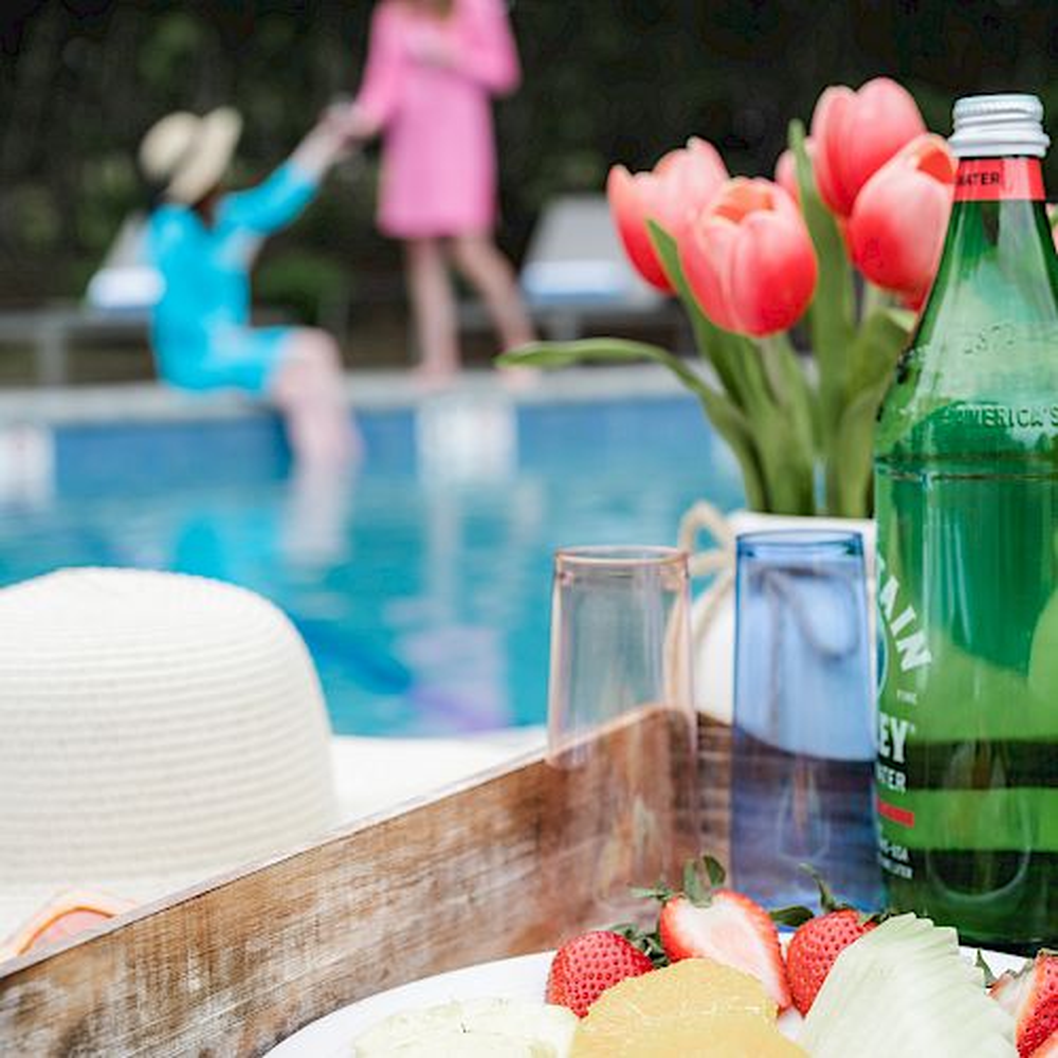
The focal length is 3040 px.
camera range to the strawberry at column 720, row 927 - 1003 millimetres.
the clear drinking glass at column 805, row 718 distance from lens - 1133 millimetres.
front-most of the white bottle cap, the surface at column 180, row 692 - The white bottle cap.
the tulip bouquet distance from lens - 1178 millimetres.
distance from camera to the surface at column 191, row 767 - 1221 millimetres.
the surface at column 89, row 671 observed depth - 1211 millimetres.
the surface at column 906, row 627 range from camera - 1078 millimetres.
